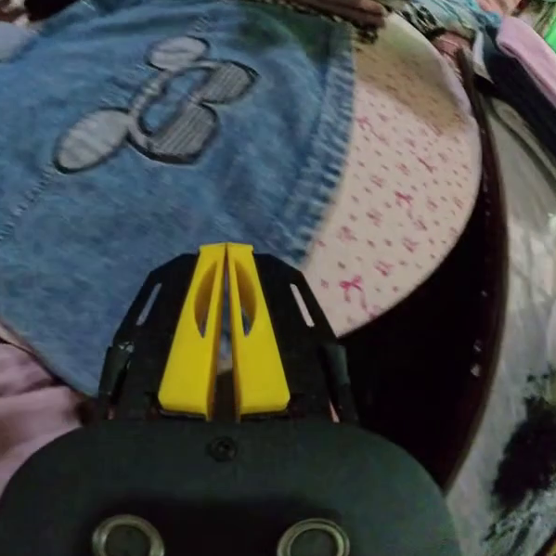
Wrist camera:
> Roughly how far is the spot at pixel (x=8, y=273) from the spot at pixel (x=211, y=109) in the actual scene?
29.7 cm.
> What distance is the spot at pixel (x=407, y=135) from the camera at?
33.3 cm.
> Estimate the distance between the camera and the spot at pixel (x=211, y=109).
26.7 cm.
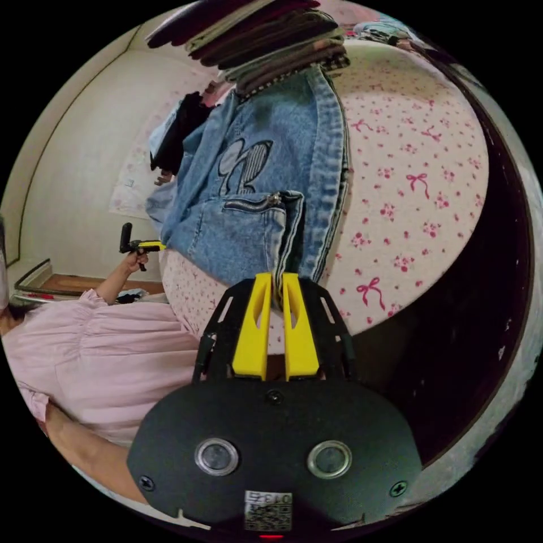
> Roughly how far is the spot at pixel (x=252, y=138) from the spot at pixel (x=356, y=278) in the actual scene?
35.5 cm.
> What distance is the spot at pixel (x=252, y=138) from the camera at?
27.6 cm.
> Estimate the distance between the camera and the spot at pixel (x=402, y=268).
12.7 cm.
